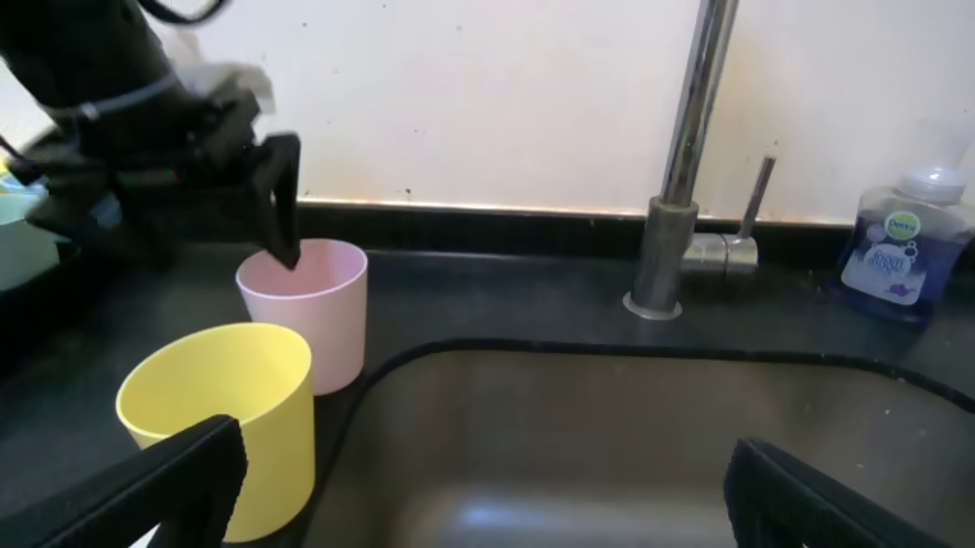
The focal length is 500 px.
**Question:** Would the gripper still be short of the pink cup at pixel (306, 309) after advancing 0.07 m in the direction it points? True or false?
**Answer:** true

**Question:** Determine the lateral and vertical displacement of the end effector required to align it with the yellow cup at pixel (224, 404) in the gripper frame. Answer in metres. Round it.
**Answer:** left 0.14 m, down 0.10 m

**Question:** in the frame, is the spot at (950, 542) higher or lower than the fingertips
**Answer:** lower

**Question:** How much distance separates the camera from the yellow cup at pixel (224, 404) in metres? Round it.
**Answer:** 0.26 m

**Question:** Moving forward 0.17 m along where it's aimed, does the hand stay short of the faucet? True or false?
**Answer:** true

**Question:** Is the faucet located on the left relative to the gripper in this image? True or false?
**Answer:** false

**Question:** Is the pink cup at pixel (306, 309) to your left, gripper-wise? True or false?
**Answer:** true

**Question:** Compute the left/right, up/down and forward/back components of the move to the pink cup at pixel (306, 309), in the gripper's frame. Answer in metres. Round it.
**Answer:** left 0.10 m, down 0.07 m, forward 0.17 m

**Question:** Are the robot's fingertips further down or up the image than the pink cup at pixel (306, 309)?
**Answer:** down

